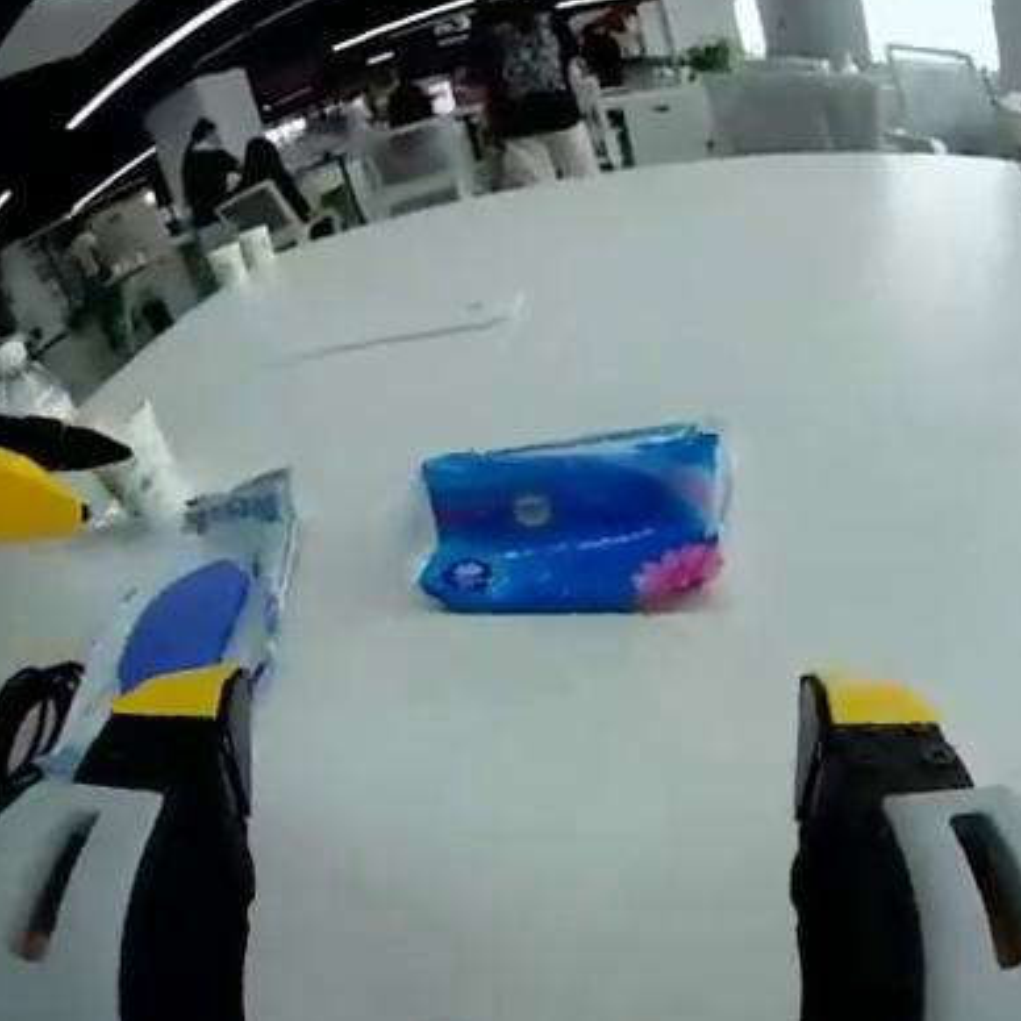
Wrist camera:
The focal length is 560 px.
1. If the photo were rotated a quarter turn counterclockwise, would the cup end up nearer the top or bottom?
bottom
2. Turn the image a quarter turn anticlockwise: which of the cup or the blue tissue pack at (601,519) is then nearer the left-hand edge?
the cup
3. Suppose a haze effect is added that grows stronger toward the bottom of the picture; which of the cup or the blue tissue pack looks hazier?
the blue tissue pack
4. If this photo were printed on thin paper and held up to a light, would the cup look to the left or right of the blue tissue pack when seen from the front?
left
